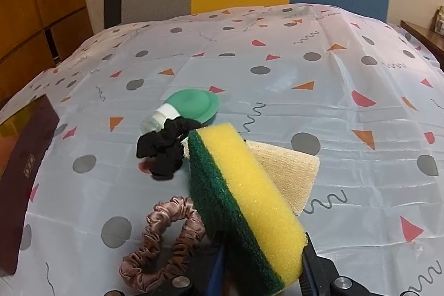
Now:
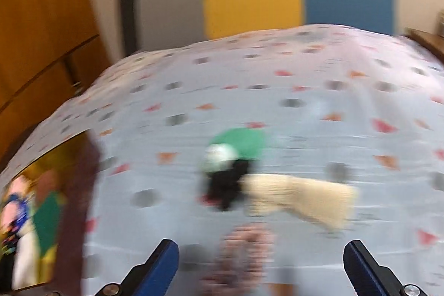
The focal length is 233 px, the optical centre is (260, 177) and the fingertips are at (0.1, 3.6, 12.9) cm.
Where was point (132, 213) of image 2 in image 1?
[68, 179]
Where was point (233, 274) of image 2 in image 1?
[157, 256]
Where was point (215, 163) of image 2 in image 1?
[152, 122]
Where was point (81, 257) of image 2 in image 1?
[22, 227]
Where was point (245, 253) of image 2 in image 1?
[176, 231]
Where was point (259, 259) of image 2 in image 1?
[189, 239]
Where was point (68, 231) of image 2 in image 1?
[4, 198]
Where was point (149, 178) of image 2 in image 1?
[94, 144]
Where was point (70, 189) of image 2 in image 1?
[18, 156]
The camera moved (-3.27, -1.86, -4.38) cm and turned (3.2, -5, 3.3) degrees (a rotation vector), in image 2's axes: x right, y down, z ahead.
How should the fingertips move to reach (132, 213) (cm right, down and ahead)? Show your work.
In image 1: (68, 179)
Lens distortion: too large to triangulate
Depth ~ 25.1 cm
Right of the camera ~ -15.7 cm
Down from the camera ~ 4.4 cm
From the fingertips = (right, down, depth) - fingertips = (-15.7, 4.4, 25.1) - (0.1, 3.6, 12.9) = (-15.8, 0.8, 12.2) cm
Between the fingers? no
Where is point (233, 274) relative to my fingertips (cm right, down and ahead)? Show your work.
In image 1: (157, 256)
Lens distortion: too large to triangulate
Depth ~ 18.9 cm
Right of the camera ~ -2.4 cm
Down from the camera ~ 8.4 cm
From the fingertips = (right, down, depth) - fingertips = (-2.4, 8.4, 18.9) - (0.1, 3.6, 12.9) = (-2.5, 4.8, 6.0) cm
Between the fingers? no
